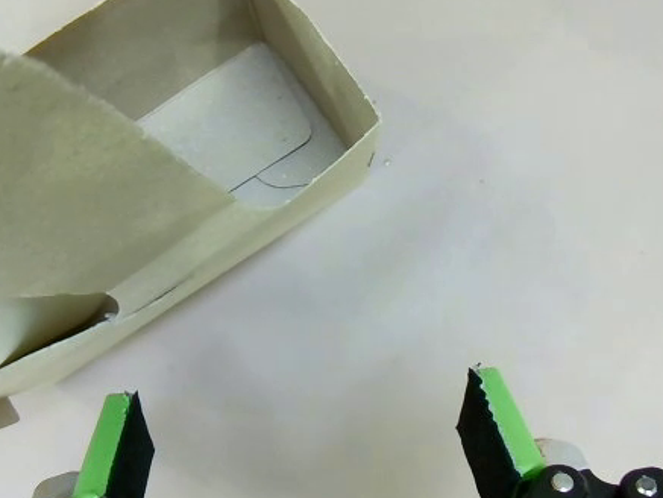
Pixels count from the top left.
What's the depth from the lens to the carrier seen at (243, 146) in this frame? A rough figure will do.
approximately 24 centimeters

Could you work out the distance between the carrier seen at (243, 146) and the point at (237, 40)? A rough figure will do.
approximately 5 centimeters

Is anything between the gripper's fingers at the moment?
No, nothing.

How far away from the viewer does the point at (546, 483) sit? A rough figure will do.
approximately 9 centimeters

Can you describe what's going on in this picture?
An open, pale grey-beige cardboard container sits at the upper left on a plain whitish surface, with folded flaps visible at its bottom. Two gripper fingers with green and black tips reach in from the lower edge, spread apart. The rest of the surface is mostly bare.

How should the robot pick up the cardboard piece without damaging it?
Pinch one of its thin upright walls gently, since squeezing too hard could crease or crush the cardboard.

